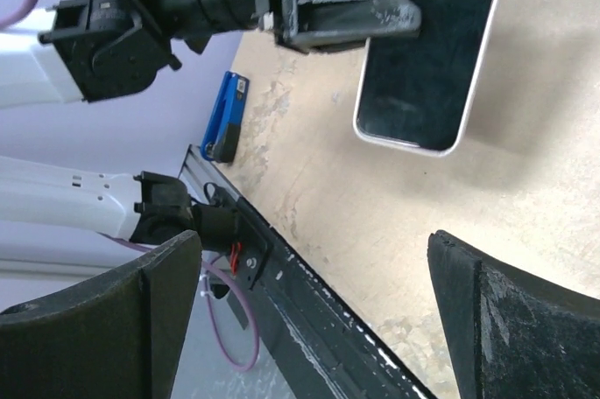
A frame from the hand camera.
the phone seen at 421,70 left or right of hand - right
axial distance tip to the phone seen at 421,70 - 0.134 meters
